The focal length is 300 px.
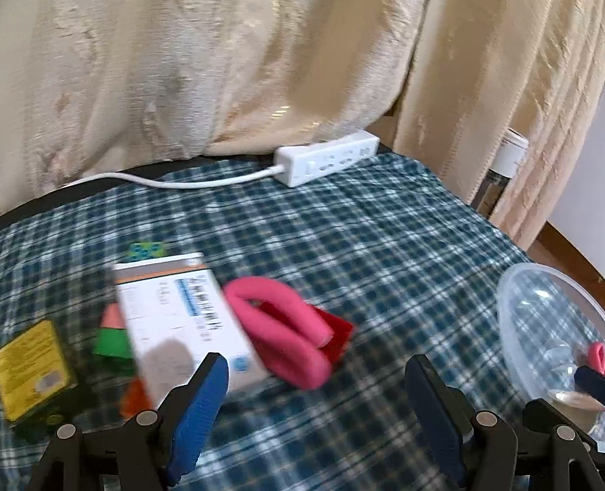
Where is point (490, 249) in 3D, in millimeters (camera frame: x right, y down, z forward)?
(241, 0, 333)

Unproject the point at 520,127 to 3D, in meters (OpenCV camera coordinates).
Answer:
(0.612, -0.358, 0.649)

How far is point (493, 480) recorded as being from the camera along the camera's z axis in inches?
1.60

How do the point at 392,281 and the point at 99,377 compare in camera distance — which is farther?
the point at 392,281

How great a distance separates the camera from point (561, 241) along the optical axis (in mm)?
1829

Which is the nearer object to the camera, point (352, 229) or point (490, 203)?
point (352, 229)

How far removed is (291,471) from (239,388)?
0.060 metres

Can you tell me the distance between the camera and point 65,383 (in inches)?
4.81

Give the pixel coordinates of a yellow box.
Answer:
(33, 376)

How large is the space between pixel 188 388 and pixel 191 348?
0.219ft

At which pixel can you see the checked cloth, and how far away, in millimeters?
(338, 249), 288 millimeters

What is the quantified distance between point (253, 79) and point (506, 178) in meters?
0.565

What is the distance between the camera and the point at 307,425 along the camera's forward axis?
0.160m

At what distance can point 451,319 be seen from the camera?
237mm

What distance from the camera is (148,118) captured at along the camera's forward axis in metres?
0.295

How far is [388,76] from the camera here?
317 mm

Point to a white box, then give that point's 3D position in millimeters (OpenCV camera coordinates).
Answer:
(182, 323), at (-68, 42, 156)

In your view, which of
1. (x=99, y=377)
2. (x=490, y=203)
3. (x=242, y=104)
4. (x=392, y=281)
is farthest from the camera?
(x=490, y=203)

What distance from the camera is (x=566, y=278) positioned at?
0.870ft

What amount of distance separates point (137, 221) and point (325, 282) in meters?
0.205
